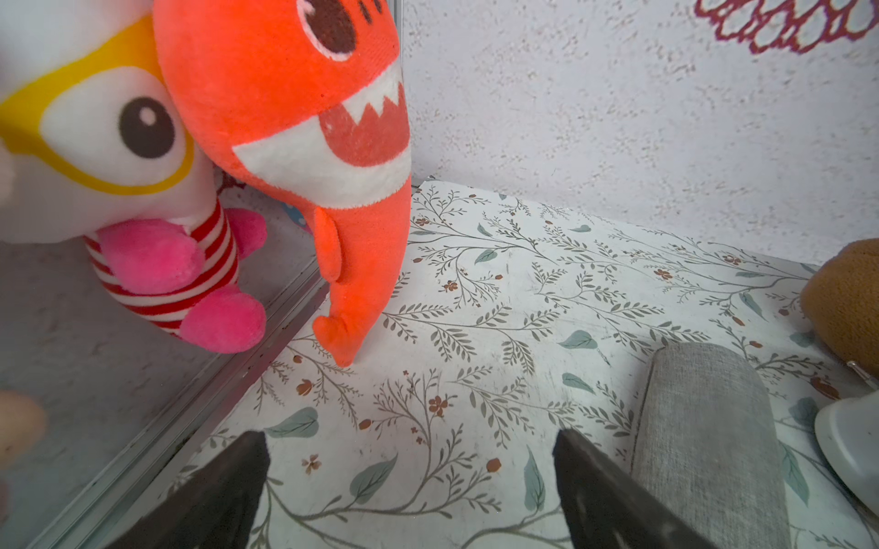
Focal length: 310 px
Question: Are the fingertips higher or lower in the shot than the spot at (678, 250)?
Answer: lower

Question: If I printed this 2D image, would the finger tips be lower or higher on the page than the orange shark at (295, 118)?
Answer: lower

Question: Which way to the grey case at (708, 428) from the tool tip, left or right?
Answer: right

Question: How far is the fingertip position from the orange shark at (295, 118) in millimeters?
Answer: 119 mm

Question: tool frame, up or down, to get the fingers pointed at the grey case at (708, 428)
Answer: down

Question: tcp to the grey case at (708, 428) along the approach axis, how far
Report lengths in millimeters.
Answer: 53 mm

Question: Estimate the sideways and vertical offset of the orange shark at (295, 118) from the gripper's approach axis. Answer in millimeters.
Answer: 47 mm left and 84 mm up

